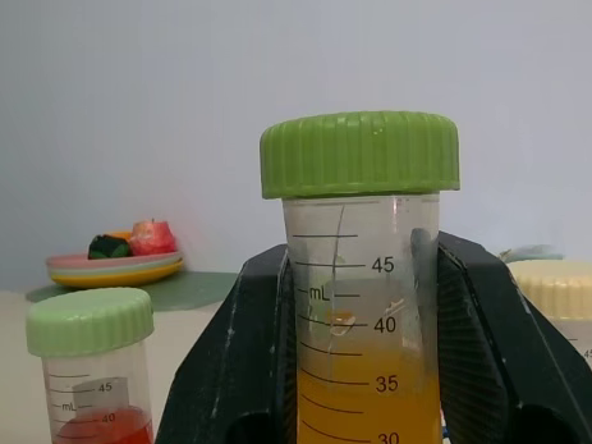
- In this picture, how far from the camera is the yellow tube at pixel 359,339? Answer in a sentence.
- From the lens, the yellow tube at pixel 359,339 is about 0.083 m away.
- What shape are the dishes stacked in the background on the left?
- The dishes are round.
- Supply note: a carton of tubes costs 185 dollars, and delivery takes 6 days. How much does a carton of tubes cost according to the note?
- A carton of tubes costs 185 dollars.
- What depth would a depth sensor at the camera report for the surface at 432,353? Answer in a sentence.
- The distance from the camera to the surface at 432,353 comes out to 0.087 m.
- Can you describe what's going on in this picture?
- Dark gripper fingers are holding a clear, graduated tube with a bright green cap and orange-yellow liquid inside. Other capped tubes stand on either side, one of them holding red liquid. Behind them, a stack of colourful dishes with food-like items sits in front of a plain pale wall.
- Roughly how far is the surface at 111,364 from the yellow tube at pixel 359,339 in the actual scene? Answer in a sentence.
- The distance from the surface at 111,364 to the yellow tube at pixel 359,339 is 0.090 m.
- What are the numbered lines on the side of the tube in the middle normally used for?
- They are used to measure the volume of liquid inside the tube.
